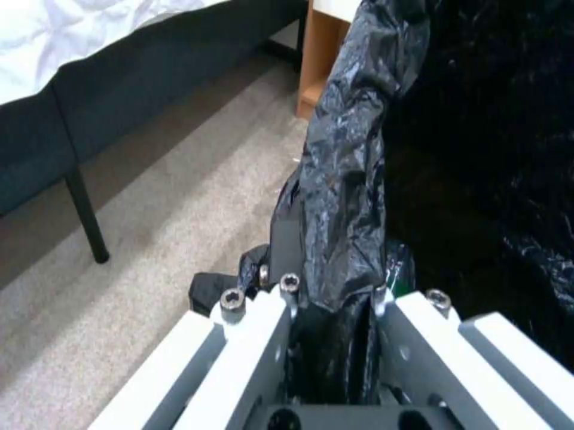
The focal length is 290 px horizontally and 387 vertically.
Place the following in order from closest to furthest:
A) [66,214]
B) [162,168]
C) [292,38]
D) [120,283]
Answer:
1. [120,283]
2. [66,214]
3. [162,168]
4. [292,38]

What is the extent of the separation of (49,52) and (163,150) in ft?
1.67

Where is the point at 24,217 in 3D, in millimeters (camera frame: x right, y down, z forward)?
(-591, 7, 651)

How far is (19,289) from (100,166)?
30.5cm

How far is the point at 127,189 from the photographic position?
74.0cm

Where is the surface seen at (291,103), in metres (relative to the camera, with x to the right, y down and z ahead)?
(0.017, -0.307, 1.091)

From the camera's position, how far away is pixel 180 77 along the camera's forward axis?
0.63 m

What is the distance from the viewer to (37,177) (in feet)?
1.40

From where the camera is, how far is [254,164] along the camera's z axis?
2.810 ft

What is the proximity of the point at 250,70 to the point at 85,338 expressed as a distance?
3.124 ft

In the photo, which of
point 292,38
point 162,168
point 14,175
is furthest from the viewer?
point 292,38

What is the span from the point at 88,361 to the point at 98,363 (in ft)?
0.05

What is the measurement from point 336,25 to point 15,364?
1.12 m

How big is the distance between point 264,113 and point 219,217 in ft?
1.37

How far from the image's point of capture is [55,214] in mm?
668

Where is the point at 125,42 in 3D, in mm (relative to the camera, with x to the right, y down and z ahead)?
(-268, -214, 483)

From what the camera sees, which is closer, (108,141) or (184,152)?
(108,141)

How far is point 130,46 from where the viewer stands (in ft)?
1.62

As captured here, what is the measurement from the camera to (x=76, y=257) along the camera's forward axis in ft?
2.00

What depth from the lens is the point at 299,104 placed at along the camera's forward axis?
1022mm

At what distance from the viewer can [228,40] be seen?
73.5cm

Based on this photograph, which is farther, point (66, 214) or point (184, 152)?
point (184, 152)

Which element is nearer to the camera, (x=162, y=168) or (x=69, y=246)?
(x=69, y=246)
